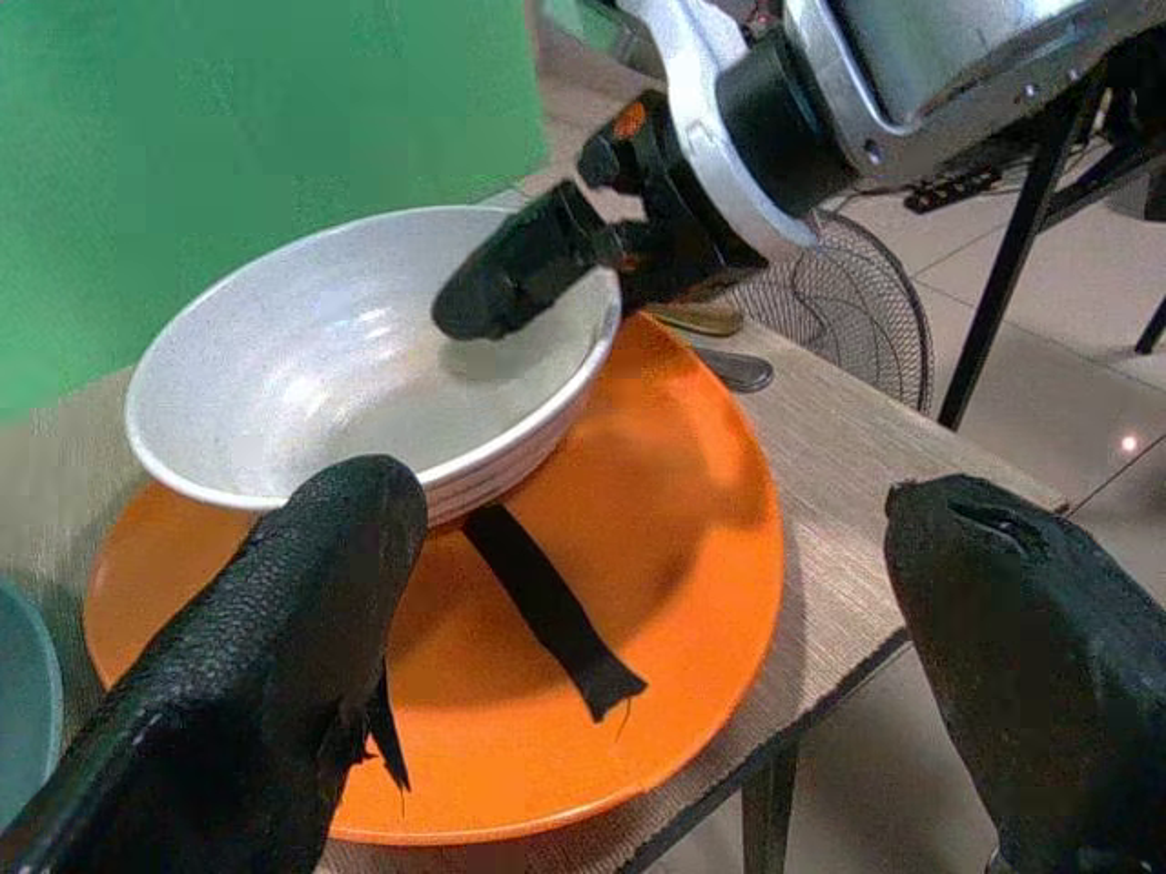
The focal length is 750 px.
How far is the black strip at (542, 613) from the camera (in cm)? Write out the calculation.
Actual size ≈ 1.8 cm
Endpoints: (526, 625), (572, 592)
Apparent size = sqrt((572 - 526)^2 + (625 - 592)^2) = 57 px
Distance = focal length * actual size / apparent size = 750 * 1.8 / 57 = 23.7 cm
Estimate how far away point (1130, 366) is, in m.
1.12
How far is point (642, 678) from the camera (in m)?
0.22
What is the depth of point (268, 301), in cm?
28.7
